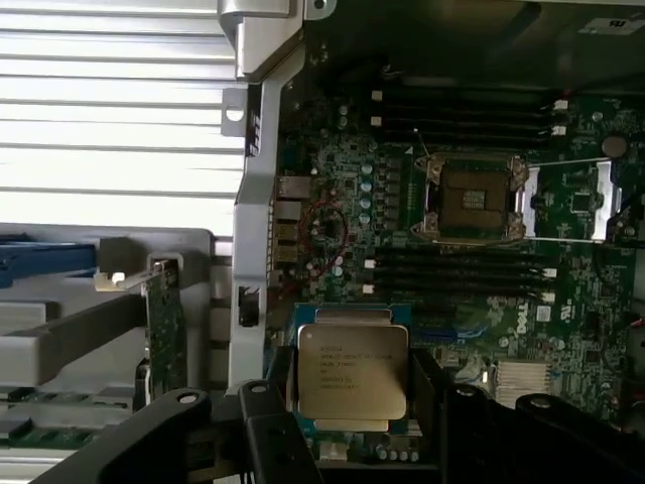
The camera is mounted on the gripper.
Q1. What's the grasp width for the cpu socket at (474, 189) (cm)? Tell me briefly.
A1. In reality, the cpu socket at (474, 189) is 8.1cm wide.

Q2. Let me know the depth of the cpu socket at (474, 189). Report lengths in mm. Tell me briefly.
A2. The cpu socket at (474, 189) lies at roughly 335mm from the camera.

